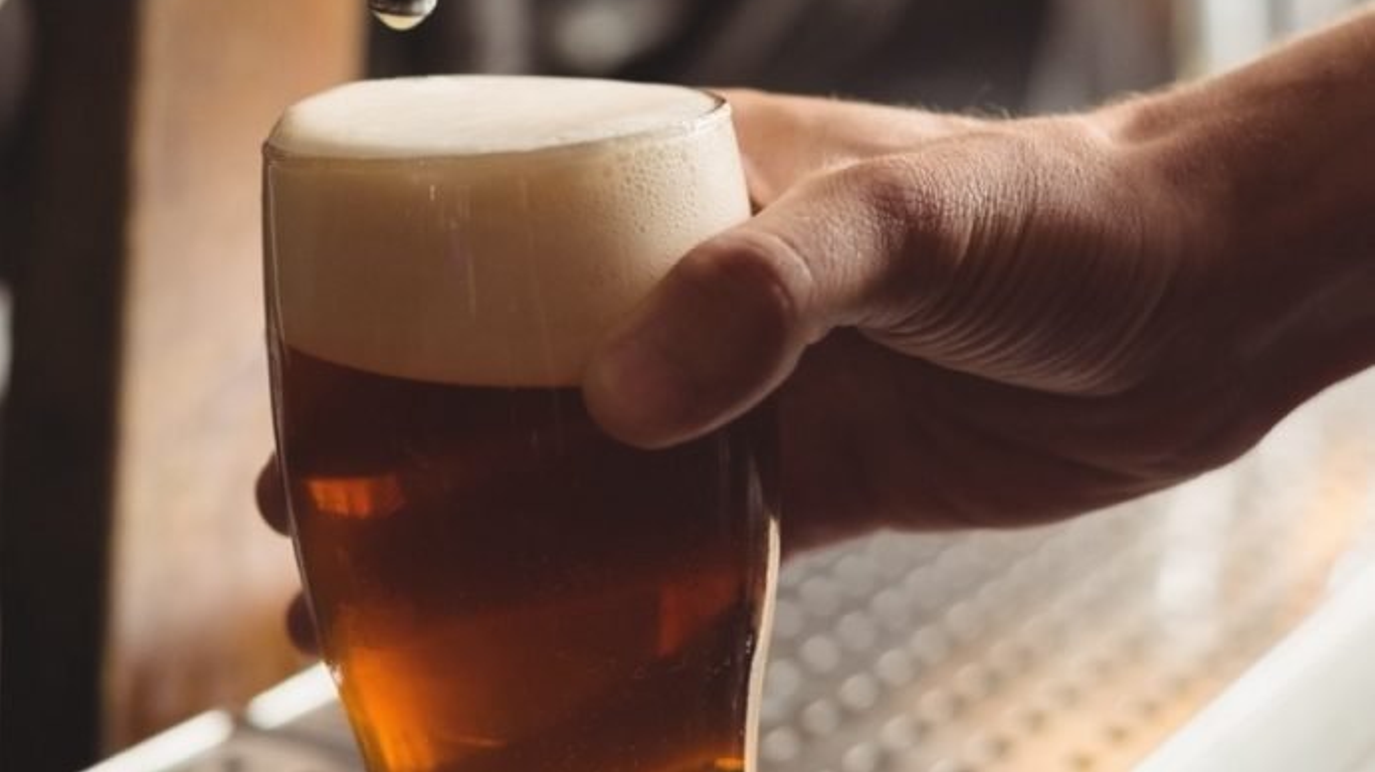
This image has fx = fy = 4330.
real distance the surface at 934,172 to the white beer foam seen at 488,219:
9.6 cm.
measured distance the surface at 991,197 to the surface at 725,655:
10.7 cm.
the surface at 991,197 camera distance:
84.7 cm.
